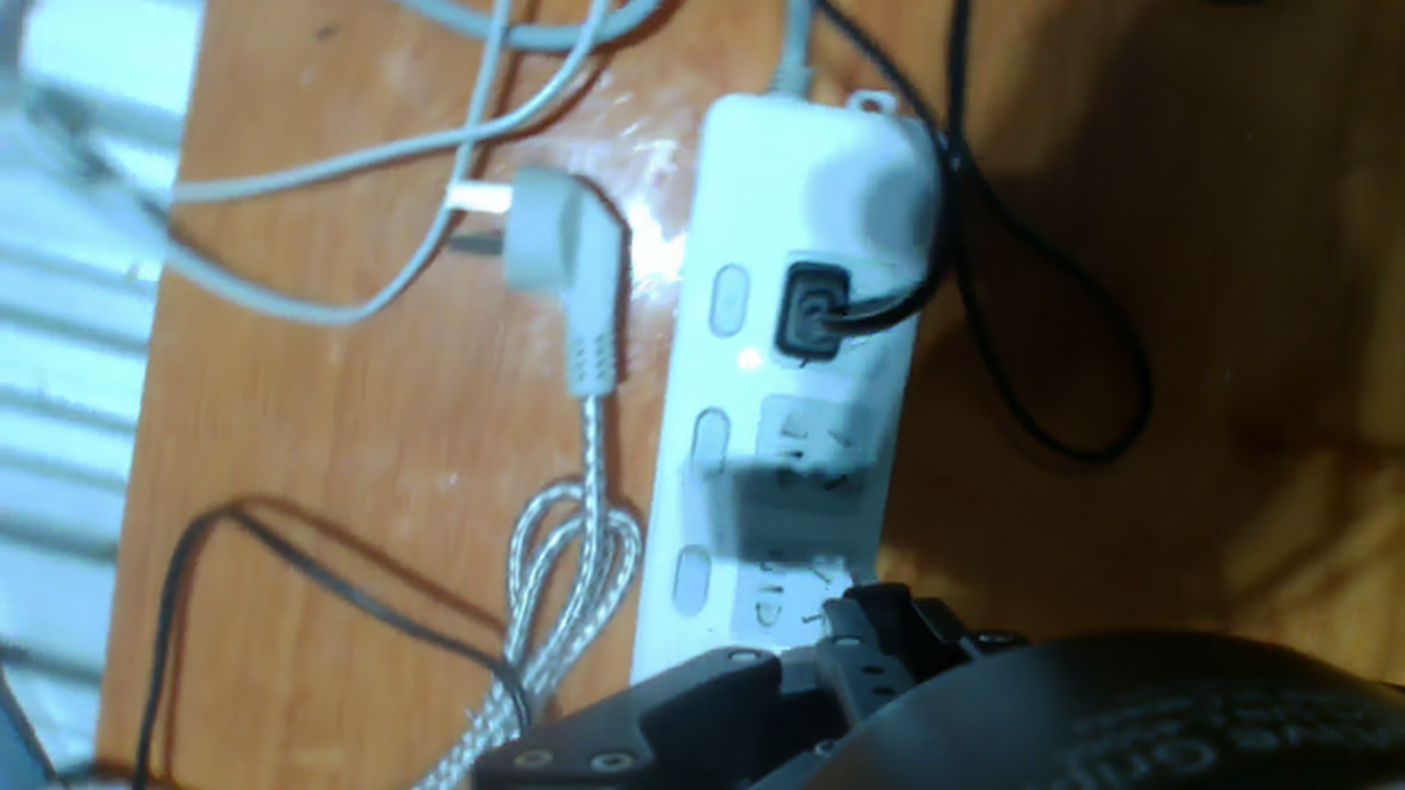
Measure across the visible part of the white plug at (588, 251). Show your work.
Real size ~ 3.3 cm
Opposite edges: (528, 291), (624, 229)
Size in pixels = sqrt((624 - 528)**2 + (291 - 229)**2) = 114 px
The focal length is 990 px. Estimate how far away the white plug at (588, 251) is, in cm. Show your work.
Depth = focal length * real size / size in pixels = 990 * 3.3 / 114 = 28.7 cm
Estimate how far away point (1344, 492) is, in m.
0.323
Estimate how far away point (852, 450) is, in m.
0.292
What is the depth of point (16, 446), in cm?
33.2
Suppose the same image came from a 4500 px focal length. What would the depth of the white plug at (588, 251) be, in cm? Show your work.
Depth = focal length * real size / size in pixels = 4500 * 3.3 / 114 = 130.3 cm
